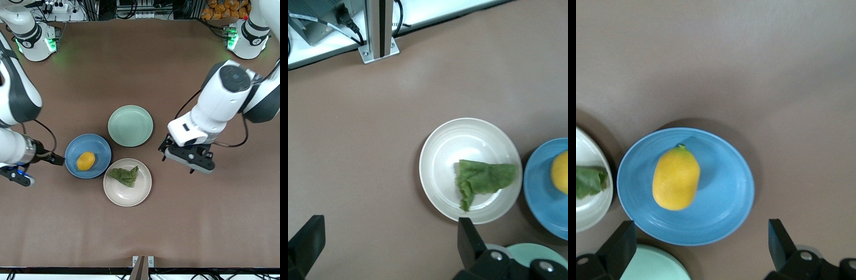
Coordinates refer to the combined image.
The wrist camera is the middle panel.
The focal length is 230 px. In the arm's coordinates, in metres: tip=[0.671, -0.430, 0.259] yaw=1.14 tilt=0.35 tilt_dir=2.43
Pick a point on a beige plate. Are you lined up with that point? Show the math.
Beige plate: pixel (442, 168)
Where the gripper would land: (386, 211)
Gap right in the image ≈ 0.106 m
Gap up in the image ≈ 0.077 m
Image right, in the arm's axes = (cos(yaw), sin(yaw)) = (cos(1.14), sin(1.14)) = (0.418, 0.909)
Image up, in the arm's axes = (-sin(yaw), cos(yaw)) = (-0.909, 0.418)
Move = gap right · image right + gap up · image up = 0.106 · (0.418, 0.909) + 0.077 · (-0.909, 0.418) = (-0.026, 0.129) m
Goal = tip + move = (0.671, -0.430) + (-0.026, 0.129) = (0.645, -0.301) m
Length of the move = √((-0.026)² + 0.129²) = 0.132 m
Lined up (within 0.02 m)? 0.132 ≥ 0.02, so no
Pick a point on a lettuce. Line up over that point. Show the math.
Lettuce: pixel (482, 179)
Where the gripper would land: (386, 211)
Gap right in the image ≈ 0.177 m
Gap up in the image ≈ 0.056 m
Image right, in the arm's axes = (cos(yaw), sin(yaw)) = (cos(1.14), sin(1.14)) = (0.418, 0.909)
Image up, in the arm's axes = (-sin(yaw), cos(yaw)) = (-0.909, 0.418)
Move = gap right · image right + gap up · image up = 0.177 · (0.418, 0.909) + 0.056 · (-0.909, 0.418) = (0.023, 0.184) m
Goal = tip + move = (0.671, -0.430) + (0.023, 0.184) = (0.694, -0.246) m
Length of the move = √(0.023² + 0.184²) = 0.185 m
Lined up already (within 0.02 m)? 0.185 ≥ 0.02, so no
